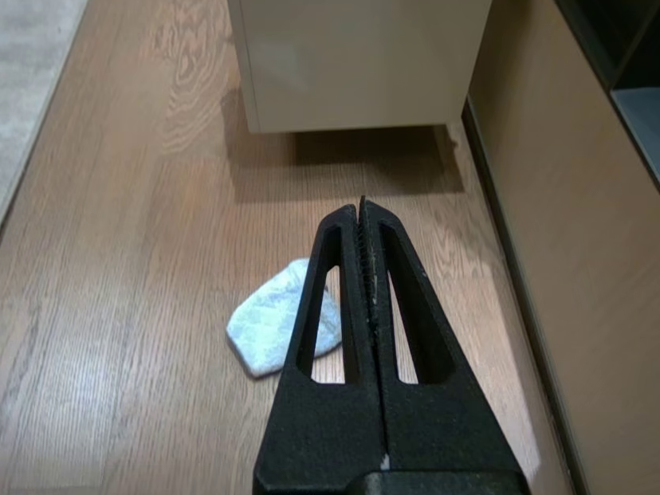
* **the floor at (123,271) camera depth:** 34.0 in
* **the point at (226,61) or the cloth at (269,324) nearer camera:** the cloth at (269,324)
* **estimated 3D distance, the floor at (123,271) to the point at (3,247):** 9.2 in
* **depth reading for the point at (600,226):** 22.9 in
* **measured depth of the point at (3,247):** 35.1 in
